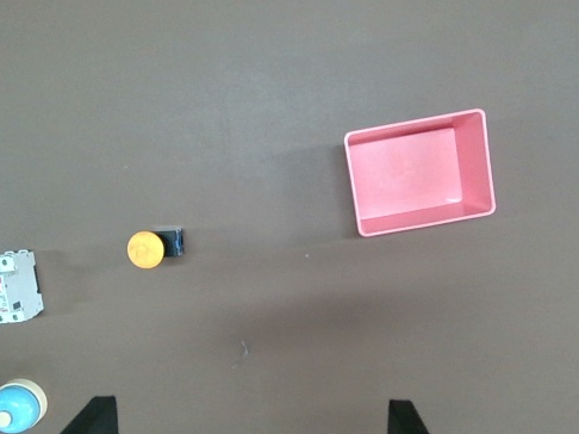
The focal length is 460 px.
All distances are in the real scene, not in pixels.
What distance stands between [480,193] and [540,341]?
0.217m

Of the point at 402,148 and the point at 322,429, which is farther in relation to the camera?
the point at 322,429

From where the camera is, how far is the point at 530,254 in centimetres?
55.2

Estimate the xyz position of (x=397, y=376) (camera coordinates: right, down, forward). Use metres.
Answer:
(0.135, 0.200, 0.568)

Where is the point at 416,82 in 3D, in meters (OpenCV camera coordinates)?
(0.144, -0.152, 0.534)

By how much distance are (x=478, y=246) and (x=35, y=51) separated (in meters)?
0.563

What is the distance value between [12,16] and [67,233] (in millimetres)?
251

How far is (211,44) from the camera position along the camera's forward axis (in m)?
0.530

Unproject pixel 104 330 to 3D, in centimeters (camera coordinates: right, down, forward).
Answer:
(-23.1, 14.2, 56.3)

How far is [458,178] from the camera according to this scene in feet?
1.780

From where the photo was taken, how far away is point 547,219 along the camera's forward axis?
0.548m

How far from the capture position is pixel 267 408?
1.878 feet

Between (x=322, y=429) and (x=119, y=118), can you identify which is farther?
(x=322, y=429)

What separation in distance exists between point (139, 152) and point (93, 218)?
0.323ft

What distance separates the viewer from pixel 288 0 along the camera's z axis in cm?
52.6

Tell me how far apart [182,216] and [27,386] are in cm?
29.1

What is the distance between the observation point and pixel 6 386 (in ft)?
1.818

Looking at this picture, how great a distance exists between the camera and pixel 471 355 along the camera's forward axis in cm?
56.5

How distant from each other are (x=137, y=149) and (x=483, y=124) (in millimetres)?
381

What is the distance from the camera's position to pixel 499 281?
21.88 inches
